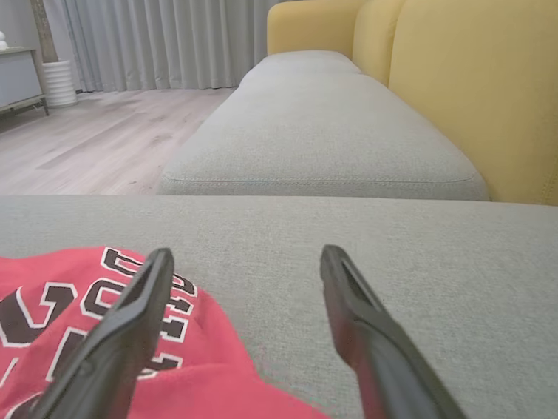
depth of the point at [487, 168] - 25.5 in
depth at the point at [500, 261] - 12.0 in
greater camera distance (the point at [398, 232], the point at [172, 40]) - the point at [172, 40]
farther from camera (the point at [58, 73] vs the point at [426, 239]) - the point at [58, 73]
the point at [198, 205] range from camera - 15.9 in
